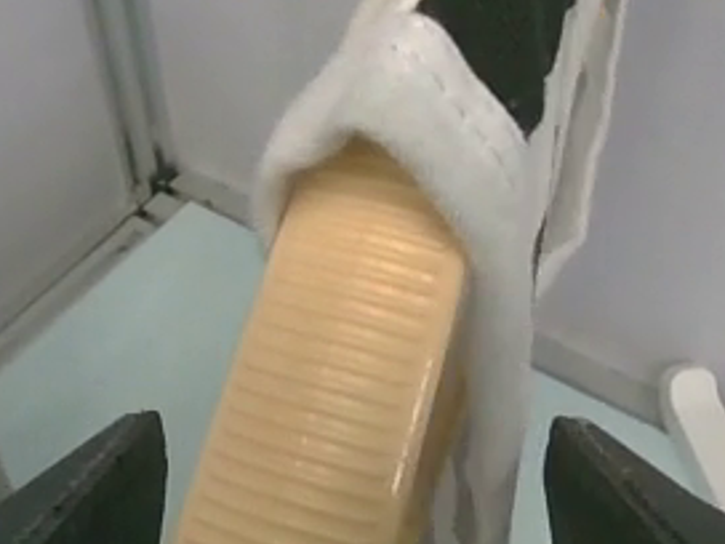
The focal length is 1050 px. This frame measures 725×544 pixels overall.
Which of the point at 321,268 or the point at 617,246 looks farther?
the point at 617,246

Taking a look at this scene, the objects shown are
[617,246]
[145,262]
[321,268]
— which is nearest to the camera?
[321,268]

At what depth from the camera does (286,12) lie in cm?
61.8

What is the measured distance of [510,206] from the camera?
0.135 meters

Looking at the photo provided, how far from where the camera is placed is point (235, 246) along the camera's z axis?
0.718 meters

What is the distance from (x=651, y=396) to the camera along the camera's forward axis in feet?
2.045

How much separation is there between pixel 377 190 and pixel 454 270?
0.047 ft

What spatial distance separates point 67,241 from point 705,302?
17.47 inches

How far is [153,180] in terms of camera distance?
784mm

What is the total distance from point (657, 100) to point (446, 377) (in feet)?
1.335

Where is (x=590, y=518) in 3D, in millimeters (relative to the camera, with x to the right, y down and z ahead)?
(28, 31, 129)

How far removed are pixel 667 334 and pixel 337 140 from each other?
506 mm

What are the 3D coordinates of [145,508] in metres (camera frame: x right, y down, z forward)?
(-0.030, 0.032, 0.141)

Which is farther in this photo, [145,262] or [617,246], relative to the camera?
[145,262]

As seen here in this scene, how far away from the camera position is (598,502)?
124 mm

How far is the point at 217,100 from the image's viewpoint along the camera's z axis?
0.709 m

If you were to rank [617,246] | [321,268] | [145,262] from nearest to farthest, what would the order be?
1. [321,268]
2. [617,246]
3. [145,262]

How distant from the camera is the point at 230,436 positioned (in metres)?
0.122

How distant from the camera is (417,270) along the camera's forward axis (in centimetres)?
12.9

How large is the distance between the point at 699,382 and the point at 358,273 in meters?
0.515

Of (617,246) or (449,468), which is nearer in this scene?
(449,468)

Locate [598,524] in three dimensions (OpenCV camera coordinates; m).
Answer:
(0.028, 0.030, 0.124)

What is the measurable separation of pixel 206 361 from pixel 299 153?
0.524 meters
